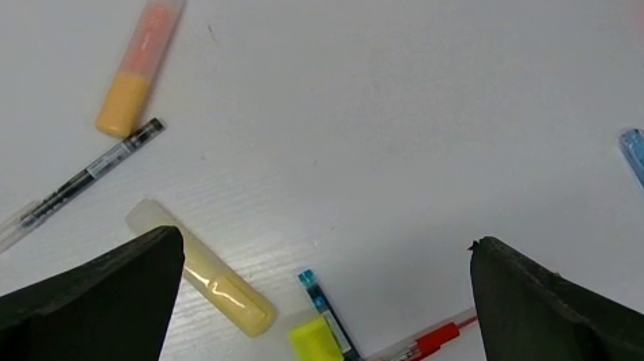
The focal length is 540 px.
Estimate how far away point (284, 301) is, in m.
0.360
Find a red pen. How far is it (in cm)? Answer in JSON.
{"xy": [419, 345], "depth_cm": 35.7}
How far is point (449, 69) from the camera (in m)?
0.402
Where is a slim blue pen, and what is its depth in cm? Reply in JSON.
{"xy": [314, 296], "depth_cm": 35.6}
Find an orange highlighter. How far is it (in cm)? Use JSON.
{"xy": [141, 59], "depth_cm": 37.1}
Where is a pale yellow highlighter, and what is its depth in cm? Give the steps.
Position in the image: (203, 268)
Edges: (136, 207), (269, 329)
Apparent span = sqrt((269 - 136)**2 + (329 - 207)**2) = 180 px
Real span ~ 12.1 cm
Depth = focal length * real span / apparent span = 540 * 12.1 / 180 = 36.3 cm
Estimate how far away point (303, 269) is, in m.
0.366
